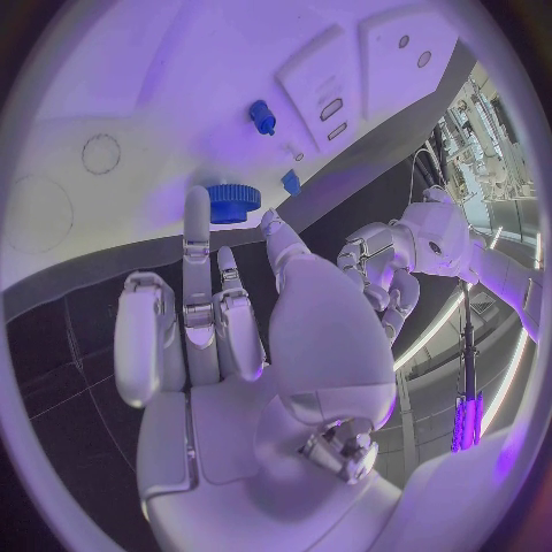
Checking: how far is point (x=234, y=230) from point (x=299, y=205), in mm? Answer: The distance separating point (x=234, y=230) and point (x=299, y=205) is roughly 162 mm.
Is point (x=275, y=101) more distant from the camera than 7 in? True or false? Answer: False.
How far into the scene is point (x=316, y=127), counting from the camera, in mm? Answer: Measured from the camera, point (x=316, y=127) is 114 mm away.
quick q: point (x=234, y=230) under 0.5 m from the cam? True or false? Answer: True.
